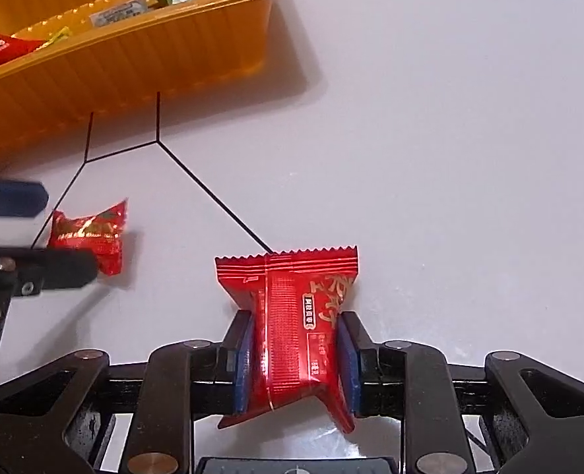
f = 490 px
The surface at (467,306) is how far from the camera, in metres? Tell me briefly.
The range from the camera to the surface at (467,306) is 0.184 metres.
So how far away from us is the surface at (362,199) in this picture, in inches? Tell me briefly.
In camera coordinates, the surface at (362,199) has a depth of 8.6 inches.
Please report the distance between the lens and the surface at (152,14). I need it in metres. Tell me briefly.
In this image, the depth of the surface at (152,14) is roughly 0.209 metres.
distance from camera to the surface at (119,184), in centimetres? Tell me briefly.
The range from the camera to the surface at (119,184) is 24.7 centimetres.
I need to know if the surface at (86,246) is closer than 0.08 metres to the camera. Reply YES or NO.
NO.
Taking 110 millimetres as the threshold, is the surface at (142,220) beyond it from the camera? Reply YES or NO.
YES.
